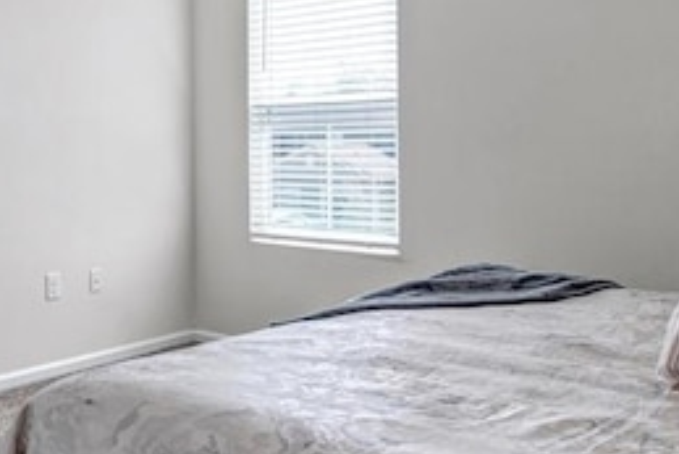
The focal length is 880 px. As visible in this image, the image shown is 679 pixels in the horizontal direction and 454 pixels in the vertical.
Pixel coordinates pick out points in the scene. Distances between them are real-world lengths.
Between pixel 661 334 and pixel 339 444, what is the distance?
120 cm

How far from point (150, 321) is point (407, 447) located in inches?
137

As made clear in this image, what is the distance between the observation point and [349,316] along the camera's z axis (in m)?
2.56

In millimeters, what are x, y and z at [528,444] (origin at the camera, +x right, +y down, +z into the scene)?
(282, 336, 1484)

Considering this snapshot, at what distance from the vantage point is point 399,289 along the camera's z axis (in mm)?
2945

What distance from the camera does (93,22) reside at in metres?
4.23

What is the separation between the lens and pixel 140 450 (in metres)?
1.55

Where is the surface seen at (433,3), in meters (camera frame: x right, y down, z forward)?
(0.40, -1.00, 3.99)

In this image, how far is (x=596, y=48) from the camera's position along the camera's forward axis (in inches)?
144

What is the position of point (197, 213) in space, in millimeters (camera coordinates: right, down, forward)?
(-808, -74, 4921)

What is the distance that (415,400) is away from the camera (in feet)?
5.61

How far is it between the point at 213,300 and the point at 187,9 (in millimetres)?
1638

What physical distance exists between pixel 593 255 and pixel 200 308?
218 centimetres

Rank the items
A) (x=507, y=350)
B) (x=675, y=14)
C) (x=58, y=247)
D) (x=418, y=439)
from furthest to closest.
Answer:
(x=58, y=247), (x=675, y=14), (x=507, y=350), (x=418, y=439)

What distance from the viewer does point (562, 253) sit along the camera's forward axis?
3.80 metres

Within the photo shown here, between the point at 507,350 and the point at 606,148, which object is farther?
the point at 606,148

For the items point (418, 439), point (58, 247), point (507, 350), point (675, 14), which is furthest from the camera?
point (58, 247)

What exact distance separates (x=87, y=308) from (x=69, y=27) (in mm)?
1413

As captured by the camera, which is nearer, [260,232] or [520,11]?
[520,11]

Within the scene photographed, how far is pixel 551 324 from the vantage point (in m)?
2.47

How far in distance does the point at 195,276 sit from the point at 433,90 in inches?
70.5

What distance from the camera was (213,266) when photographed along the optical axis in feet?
16.0
